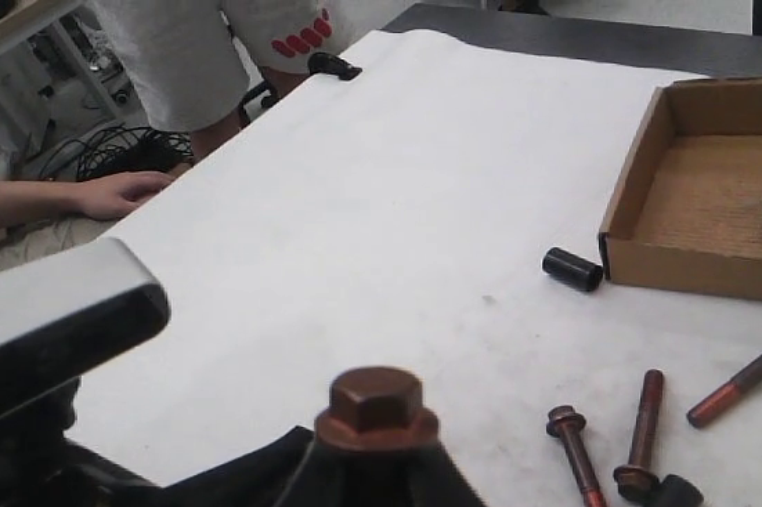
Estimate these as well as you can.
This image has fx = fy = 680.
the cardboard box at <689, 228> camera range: 42.2 centimetres
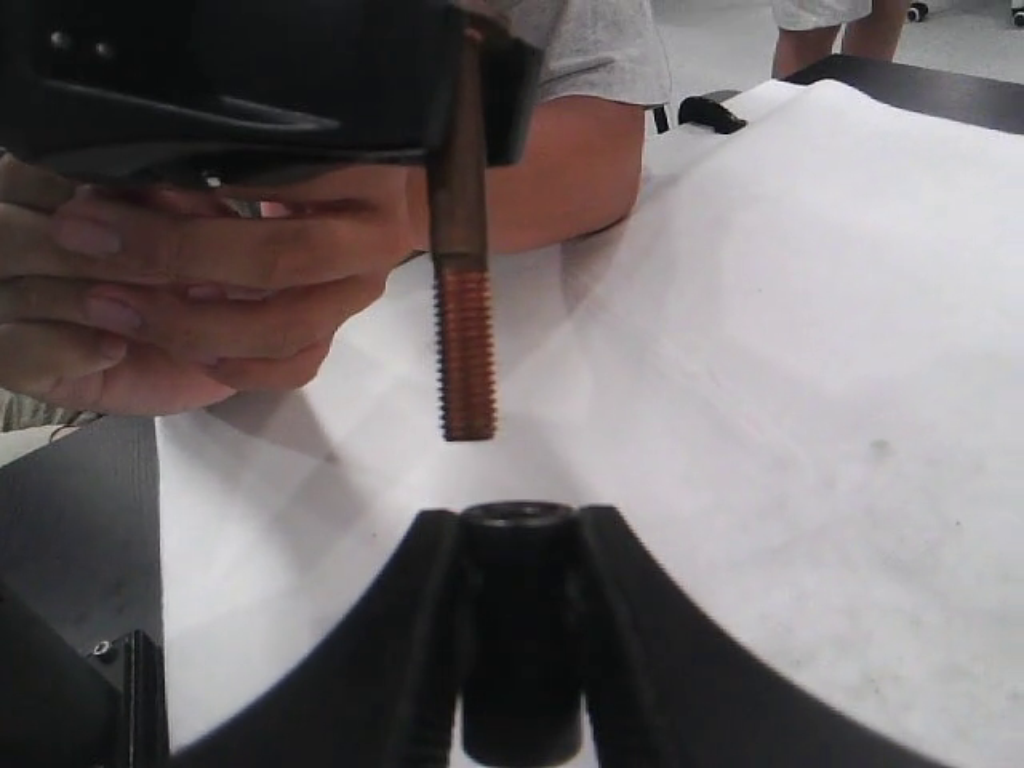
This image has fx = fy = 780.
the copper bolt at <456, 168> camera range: 11.9 centimetres
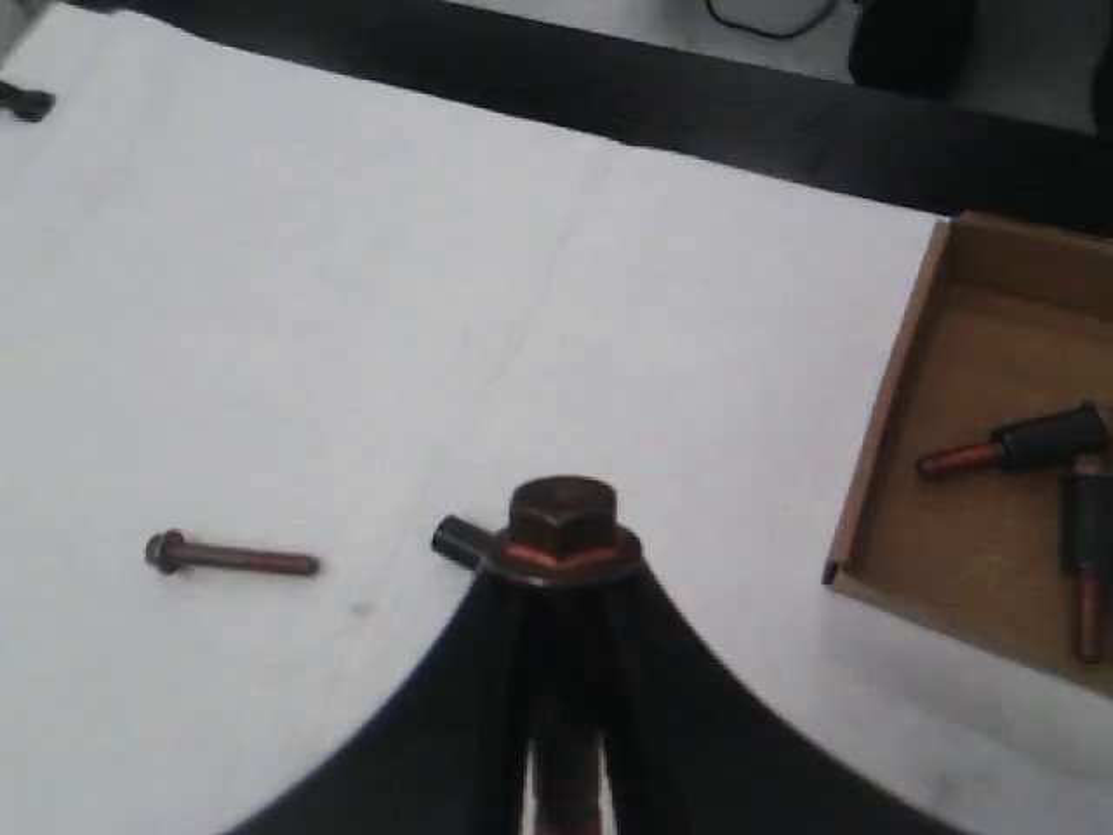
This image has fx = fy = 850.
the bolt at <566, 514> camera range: 10.9 centimetres
